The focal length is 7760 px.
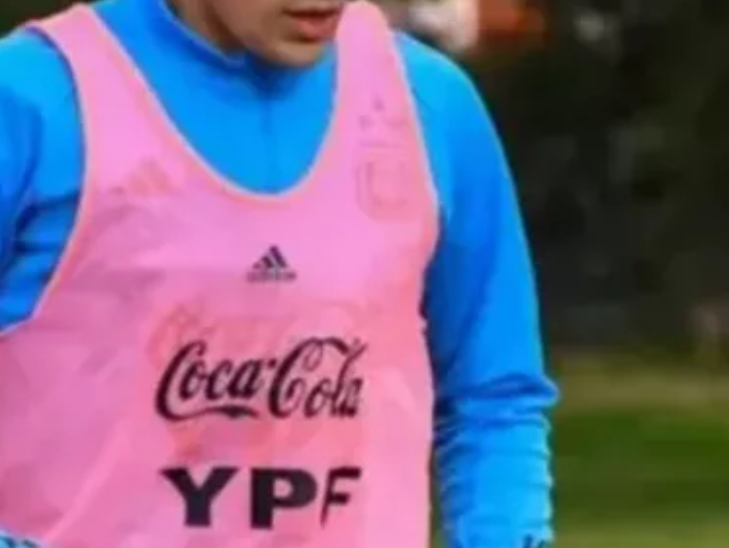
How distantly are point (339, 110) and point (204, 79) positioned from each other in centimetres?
12

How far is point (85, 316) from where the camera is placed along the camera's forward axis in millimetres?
5998

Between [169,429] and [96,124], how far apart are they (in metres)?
0.24

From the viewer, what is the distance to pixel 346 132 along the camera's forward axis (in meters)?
6.18

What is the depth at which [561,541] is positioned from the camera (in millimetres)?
31515

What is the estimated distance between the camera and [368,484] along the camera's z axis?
6.10m

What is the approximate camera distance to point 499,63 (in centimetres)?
4032

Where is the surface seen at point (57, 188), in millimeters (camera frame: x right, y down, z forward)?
(-237, -66, 5985)

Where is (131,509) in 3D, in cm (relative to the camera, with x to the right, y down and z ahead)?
(-18, 18, 600)

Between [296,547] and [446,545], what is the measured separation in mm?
449

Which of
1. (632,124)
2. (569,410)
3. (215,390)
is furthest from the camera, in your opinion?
(569,410)

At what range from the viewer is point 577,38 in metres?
39.4

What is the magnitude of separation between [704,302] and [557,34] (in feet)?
6.82

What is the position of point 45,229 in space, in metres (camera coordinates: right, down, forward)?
(-0.25, -0.03, 6.01)

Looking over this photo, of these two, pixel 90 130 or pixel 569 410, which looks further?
pixel 569 410

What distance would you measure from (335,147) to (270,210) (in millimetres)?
151

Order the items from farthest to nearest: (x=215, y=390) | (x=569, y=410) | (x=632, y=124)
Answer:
(x=569, y=410), (x=632, y=124), (x=215, y=390)

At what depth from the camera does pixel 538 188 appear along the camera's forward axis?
41.8 meters

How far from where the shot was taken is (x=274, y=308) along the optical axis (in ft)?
19.6

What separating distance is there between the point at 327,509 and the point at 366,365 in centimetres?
12

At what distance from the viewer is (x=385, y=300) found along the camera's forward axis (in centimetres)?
612

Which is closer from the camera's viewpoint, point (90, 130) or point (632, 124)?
point (90, 130)

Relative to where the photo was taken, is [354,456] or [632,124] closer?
[354,456]
